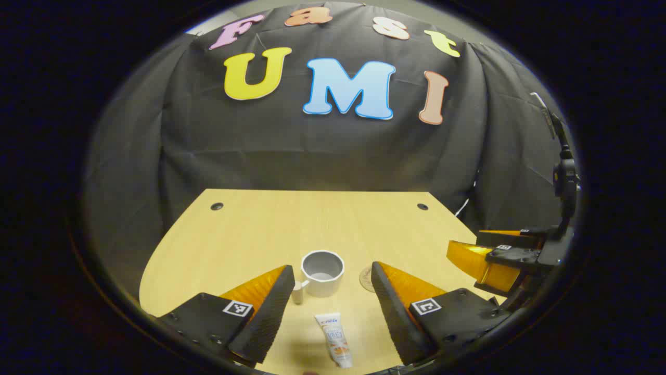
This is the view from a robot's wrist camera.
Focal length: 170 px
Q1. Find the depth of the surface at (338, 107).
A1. 63.1 cm

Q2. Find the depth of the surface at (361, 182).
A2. 81.4 cm

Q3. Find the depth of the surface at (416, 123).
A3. 57.4 cm

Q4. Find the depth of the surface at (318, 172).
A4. 78.6 cm

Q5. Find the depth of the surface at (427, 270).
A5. 32.8 cm

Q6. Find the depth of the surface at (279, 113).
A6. 64.6 cm

